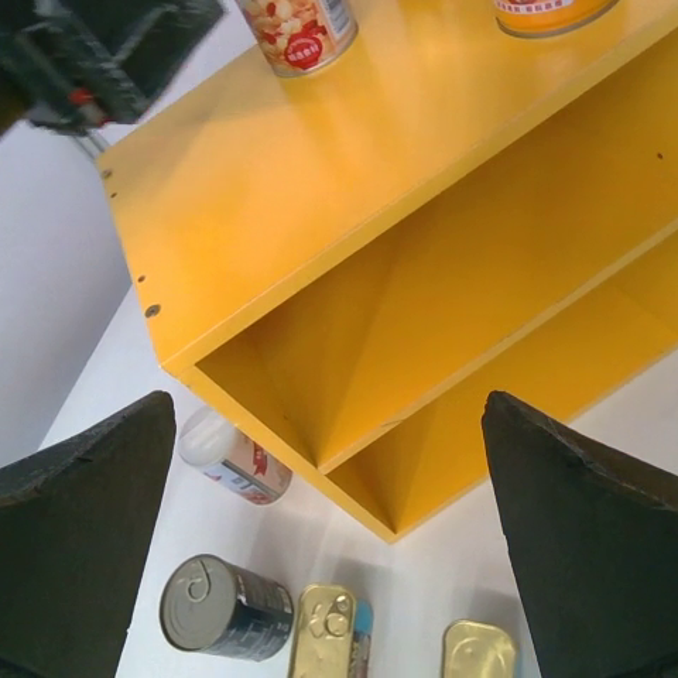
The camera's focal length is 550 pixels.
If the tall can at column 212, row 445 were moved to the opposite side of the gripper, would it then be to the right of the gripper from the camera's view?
Yes.
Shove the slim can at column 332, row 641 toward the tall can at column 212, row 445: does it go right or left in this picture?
Left.
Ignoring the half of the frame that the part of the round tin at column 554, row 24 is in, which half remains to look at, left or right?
Left.
